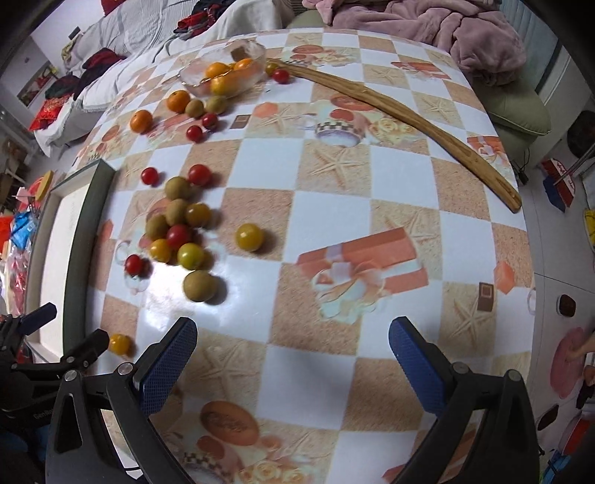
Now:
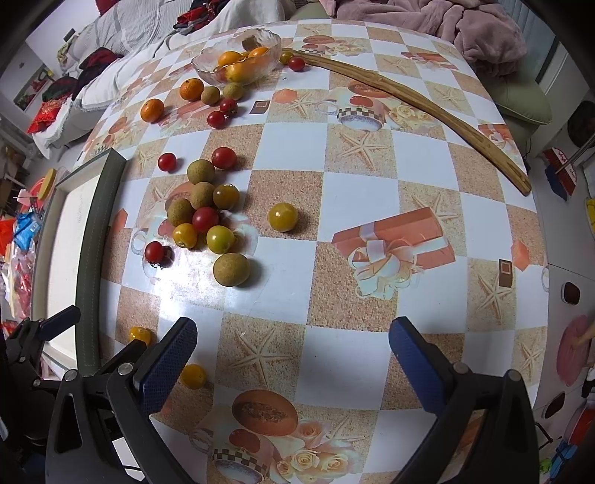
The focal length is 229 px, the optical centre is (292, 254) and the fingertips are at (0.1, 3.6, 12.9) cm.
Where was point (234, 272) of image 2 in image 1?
[199, 290]
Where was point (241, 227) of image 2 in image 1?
[211, 245]
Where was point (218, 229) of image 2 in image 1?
[189, 247]
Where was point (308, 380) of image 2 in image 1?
[269, 396]
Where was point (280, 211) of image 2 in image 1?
[246, 231]
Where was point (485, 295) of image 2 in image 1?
[460, 320]
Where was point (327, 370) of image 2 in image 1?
[287, 388]
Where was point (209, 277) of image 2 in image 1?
[182, 291]
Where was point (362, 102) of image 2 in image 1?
[343, 115]
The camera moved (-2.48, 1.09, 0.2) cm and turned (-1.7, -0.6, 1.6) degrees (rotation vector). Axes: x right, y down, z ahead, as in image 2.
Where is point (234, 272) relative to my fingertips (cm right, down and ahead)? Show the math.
In image 1: (199, 290)
Lens distortion: too large to triangulate
Depth ≈ 15.8 cm
Right of the camera = (x − centre x) × depth ÷ focal length = (234 − 292) × 15.8 ÷ 229 = -4.0 cm
Down from the camera = (y − centre y) × depth ÷ focal length = (272 − 254) × 15.8 ÷ 229 = 1.2 cm
From the fingertips = (right, down, depth) − fingertips = (-4.0, 1.2, 15.8) − (0.1, 3.6, 12.9) = (-4.1, -2.4, 2.9) cm
Would the fingertips close on that exact spot? no
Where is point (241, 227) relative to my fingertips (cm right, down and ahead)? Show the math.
In image 1: (211, 245)
Lens distortion: too large to triangulate
Depth ≈ 18.7 cm
Right of the camera = (x − centre x) × depth ÷ focal length = (241 − 292) × 18.7 ÷ 229 = -4.2 cm
Down from the camera = (y − centre y) × depth ÷ focal length = (227 − 254) × 18.7 ÷ 229 = -2.2 cm
From the fingertips = (right, down, depth) − fingertips = (-4.2, -2.2, 18.7) − (0.1, 3.6, 12.9) = (-4.3, -5.8, 5.8) cm
Would the fingertips close on that exact spot? no
